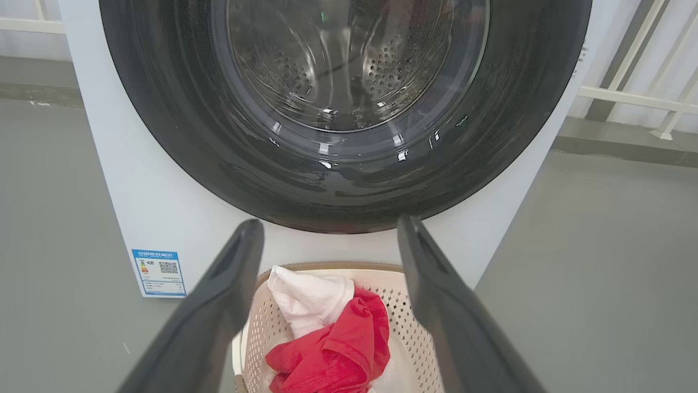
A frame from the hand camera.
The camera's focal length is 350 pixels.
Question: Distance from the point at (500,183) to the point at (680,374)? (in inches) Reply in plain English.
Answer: The distance from the point at (680,374) to the point at (500,183) is 25.6 inches.

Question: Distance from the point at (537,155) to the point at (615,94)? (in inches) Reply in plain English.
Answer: The distance from the point at (615,94) to the point at (537,155) is 49.2 inches.

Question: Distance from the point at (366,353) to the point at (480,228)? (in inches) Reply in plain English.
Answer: The distance from the point at (480,228) to the point at (366,353) is 9.8 inches.

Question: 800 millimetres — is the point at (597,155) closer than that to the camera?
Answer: No.

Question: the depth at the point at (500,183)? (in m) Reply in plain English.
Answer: In camera coordinates, the point at (500,183) has a depth of 0.490 metres.

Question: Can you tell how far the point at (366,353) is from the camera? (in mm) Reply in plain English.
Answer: From the viewpoint of this photo, the point at (366,353) is 437 millimetres away.

